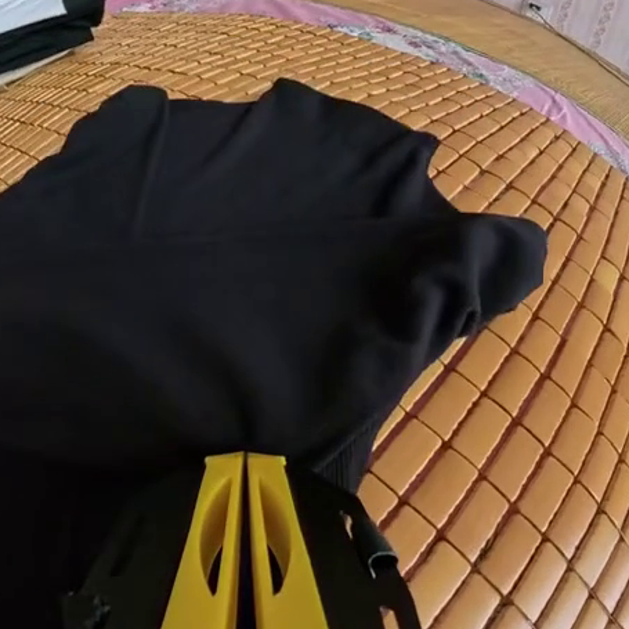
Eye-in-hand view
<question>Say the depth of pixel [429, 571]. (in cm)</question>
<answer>15.9 centimetres</answer>
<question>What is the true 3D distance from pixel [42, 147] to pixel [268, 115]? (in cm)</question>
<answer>26.0 centimetres</answer>
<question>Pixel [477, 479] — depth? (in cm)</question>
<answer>19.1 centimetres</answer>
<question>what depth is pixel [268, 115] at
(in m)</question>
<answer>0.373 metres</answer>
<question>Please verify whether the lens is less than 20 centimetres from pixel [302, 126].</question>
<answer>no</answer>
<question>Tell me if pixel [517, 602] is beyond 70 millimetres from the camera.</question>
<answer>yes</answer>
